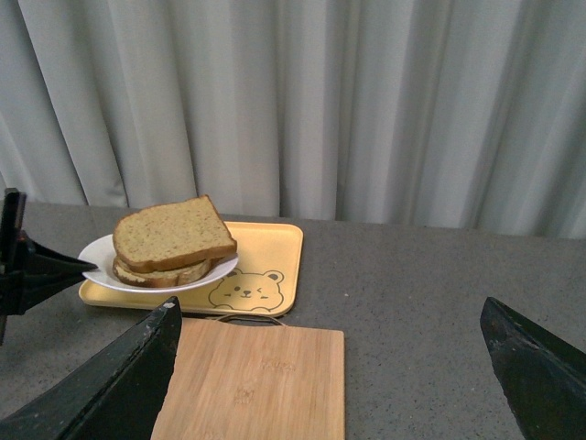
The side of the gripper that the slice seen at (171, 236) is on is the left.
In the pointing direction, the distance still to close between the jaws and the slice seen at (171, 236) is 332 mm.
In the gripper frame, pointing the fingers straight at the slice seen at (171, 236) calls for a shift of 170 mm to the left and 184 mm down.
